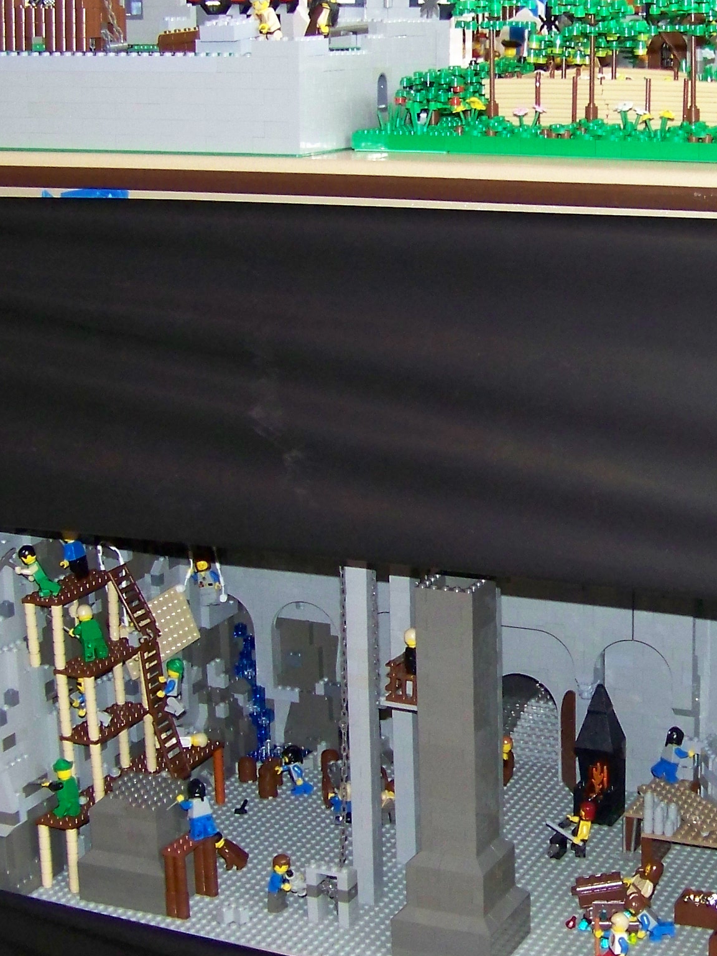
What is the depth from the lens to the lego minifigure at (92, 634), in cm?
145.4
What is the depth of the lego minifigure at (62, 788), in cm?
142.4
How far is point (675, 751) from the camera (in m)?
1.54
